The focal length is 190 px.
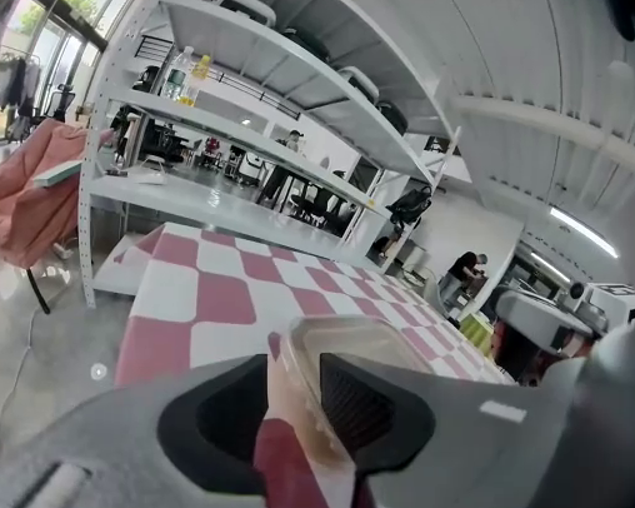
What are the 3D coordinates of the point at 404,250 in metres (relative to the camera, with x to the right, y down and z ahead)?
(2.565, -0.108, 5.398)

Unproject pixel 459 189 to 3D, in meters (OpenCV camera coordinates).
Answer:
(3.726, -1.699, 4.310)

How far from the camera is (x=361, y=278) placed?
53.7cm

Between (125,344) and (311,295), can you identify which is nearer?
(125,344)

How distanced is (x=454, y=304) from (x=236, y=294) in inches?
194.58

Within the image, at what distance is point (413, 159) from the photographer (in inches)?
48.13

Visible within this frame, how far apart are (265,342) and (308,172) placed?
91.9cm

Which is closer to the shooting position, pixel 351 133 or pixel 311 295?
pixel 311 295

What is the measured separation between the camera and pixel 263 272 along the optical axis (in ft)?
0.968

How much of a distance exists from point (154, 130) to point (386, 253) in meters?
5.967

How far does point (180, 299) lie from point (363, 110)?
3.962 ft

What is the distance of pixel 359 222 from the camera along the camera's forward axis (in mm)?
2102

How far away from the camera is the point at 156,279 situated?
0.521 feet

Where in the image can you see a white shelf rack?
(269, 83)

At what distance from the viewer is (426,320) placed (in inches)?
19.32

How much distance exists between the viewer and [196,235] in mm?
288

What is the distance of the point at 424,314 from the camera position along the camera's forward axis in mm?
524

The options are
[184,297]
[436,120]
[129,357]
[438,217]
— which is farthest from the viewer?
[438,217]

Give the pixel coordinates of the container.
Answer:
(335, 344)
